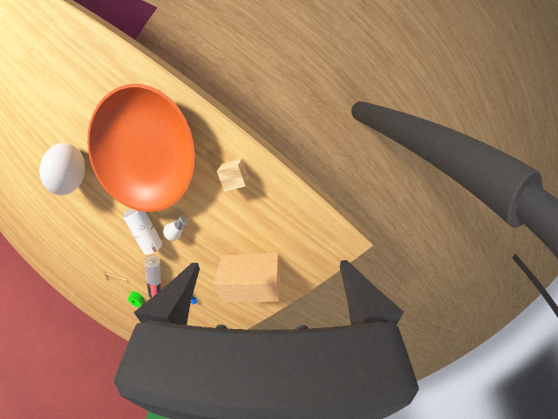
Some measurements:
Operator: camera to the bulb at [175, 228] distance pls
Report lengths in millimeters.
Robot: 221 mm
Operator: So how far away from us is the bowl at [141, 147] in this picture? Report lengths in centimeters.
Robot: 19.1 cm
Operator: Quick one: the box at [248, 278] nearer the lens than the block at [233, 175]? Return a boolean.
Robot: false
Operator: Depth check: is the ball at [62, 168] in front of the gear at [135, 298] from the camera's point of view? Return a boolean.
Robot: true
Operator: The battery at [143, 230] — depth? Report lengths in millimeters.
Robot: 216 mm
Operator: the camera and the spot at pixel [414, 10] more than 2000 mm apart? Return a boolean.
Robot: false
